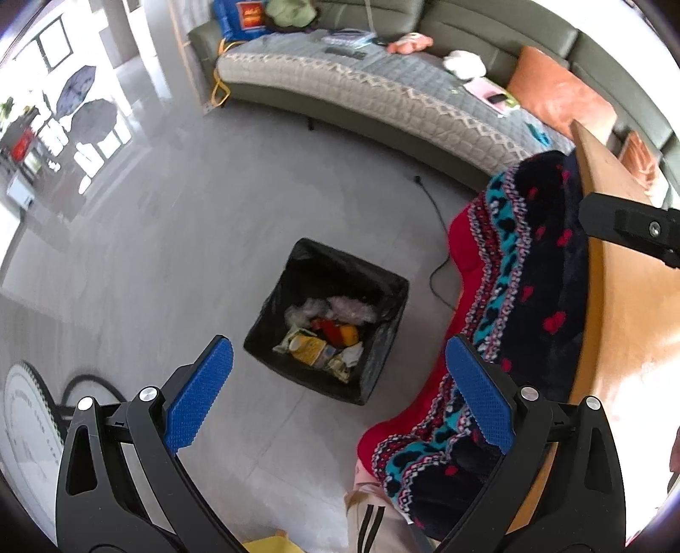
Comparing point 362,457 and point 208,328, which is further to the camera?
point 208,328

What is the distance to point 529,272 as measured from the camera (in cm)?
41.3

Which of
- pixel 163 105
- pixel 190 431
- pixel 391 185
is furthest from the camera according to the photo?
pixel 163 105

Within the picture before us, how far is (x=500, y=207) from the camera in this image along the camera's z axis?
561 mm

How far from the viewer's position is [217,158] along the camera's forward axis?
1093mm

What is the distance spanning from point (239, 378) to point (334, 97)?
40.48 inches

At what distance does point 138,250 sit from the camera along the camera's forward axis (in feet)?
2.978

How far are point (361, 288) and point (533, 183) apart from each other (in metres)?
0.521

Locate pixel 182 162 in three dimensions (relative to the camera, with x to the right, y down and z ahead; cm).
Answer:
(-82.3, -56.4, 109.5)

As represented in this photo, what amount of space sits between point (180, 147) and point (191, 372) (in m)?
1.537

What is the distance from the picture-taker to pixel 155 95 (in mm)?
1442

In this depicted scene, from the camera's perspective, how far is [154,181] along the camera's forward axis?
1.057m

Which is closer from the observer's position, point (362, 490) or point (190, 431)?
point (190, 431)

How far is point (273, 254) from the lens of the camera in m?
0.916

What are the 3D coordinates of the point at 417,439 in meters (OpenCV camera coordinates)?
(0.163, 0.359, 0.467)

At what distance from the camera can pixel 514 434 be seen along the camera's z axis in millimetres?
53

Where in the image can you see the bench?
[629,323]

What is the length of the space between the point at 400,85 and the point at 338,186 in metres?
0.481
